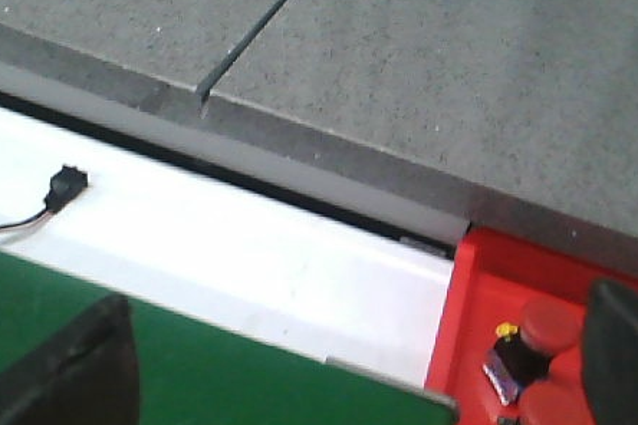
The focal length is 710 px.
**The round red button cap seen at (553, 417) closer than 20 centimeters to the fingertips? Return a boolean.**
false

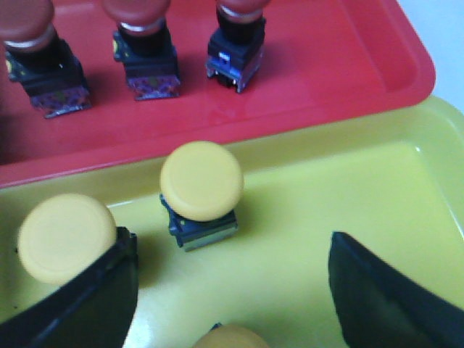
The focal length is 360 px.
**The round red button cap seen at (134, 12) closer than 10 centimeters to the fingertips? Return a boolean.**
false

